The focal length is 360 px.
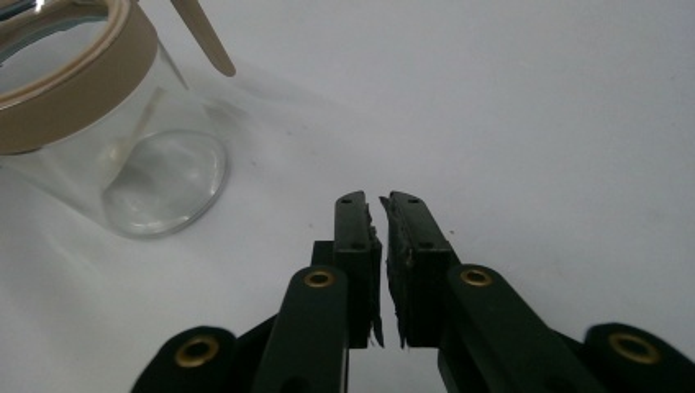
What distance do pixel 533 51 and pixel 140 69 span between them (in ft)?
0.713

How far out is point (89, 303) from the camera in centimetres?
16.9

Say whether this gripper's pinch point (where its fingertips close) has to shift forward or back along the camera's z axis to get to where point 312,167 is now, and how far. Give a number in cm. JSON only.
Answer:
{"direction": "forward", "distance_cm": 8.2}

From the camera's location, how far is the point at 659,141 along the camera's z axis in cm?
18.0

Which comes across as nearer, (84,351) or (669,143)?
(84,351)

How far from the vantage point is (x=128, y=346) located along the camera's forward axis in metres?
0.157

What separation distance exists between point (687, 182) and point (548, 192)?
0.064 metres

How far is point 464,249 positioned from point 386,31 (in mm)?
163

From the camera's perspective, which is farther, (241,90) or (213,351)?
(241,90)

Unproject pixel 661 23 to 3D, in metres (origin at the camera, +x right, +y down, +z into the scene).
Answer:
(0.196, -0.108, 0.222)

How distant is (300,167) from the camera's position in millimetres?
195

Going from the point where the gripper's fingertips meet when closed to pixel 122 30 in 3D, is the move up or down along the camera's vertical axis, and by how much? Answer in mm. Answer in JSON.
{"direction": "up", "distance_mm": 62}

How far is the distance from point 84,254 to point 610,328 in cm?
21.9

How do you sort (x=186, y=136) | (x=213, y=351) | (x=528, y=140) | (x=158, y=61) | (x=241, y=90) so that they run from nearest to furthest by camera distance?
(x=213, y=351) → (x=158, y=61) → (x=186, y=136) → (x=528, y=140) → (x=241, y=90)

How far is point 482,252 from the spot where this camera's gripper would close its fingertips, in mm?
74

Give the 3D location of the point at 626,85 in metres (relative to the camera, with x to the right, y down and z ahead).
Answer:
(0.159, -0.063, 0.200)

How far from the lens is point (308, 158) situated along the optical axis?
0.198m

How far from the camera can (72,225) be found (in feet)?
0.633

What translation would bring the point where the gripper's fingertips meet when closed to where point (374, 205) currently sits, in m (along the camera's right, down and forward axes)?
(0.005, -0.002, 0.067)

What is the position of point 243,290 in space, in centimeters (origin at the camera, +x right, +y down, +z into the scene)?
(-4.8, 4.4, 16.4)

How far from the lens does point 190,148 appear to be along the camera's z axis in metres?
0.173

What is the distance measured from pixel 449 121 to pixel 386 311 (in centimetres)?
11.2

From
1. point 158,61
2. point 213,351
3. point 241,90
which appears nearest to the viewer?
point 213,351

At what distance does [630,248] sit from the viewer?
0.508ft

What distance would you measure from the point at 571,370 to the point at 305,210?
0.473ft

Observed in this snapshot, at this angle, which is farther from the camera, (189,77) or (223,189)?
(189,77)

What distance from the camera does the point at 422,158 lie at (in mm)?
190
